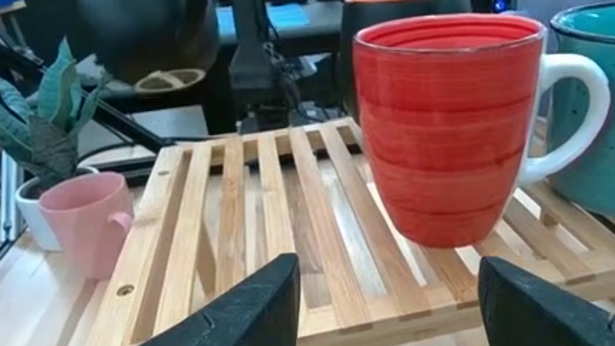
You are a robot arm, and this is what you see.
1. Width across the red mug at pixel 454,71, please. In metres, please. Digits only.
0.120
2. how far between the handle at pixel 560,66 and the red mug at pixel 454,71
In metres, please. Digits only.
0.065
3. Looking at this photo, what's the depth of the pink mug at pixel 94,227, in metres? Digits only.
0.532
